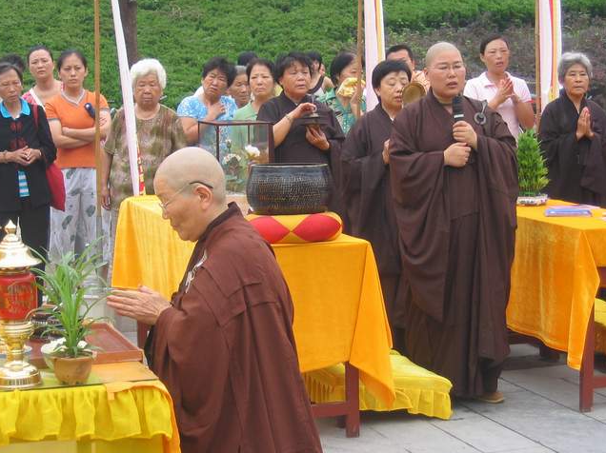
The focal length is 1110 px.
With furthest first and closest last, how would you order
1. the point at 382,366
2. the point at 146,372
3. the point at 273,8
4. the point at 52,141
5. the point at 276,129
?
the point at 273,8 → the point at 52,141 → the point at 276,129 → the point at 382,366 → the point at 146,372

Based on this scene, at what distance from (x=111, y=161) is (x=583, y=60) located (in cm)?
314

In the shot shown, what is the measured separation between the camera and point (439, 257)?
18.0ft

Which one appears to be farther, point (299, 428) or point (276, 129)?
point (276, 129)

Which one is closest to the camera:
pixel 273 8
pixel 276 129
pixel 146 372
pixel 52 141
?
pixel 146 372

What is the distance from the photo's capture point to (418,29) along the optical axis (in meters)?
22.3

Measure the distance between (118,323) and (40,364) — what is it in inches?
156

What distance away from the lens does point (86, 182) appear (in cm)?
785

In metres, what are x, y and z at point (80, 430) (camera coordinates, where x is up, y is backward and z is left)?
(-0.55, -3.02, 0.60)

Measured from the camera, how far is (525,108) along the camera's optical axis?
744cm

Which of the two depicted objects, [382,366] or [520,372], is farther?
[520,372]

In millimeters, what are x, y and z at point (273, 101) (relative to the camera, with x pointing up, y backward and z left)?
(688, -6095, 159)

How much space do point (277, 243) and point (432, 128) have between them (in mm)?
1182

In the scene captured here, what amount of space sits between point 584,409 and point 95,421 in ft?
10.1

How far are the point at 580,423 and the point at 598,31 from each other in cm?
1815

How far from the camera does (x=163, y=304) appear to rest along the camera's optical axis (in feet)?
11.0

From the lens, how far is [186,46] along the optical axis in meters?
20.7

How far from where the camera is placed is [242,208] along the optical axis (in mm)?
5267

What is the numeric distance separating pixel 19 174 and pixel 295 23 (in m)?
15.7

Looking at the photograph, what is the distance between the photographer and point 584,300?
526 centimetres

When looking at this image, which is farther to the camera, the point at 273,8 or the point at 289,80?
the point at 273,8

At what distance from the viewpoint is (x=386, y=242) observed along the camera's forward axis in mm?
6227

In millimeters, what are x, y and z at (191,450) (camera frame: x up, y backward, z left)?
(-661, -3287, 330)
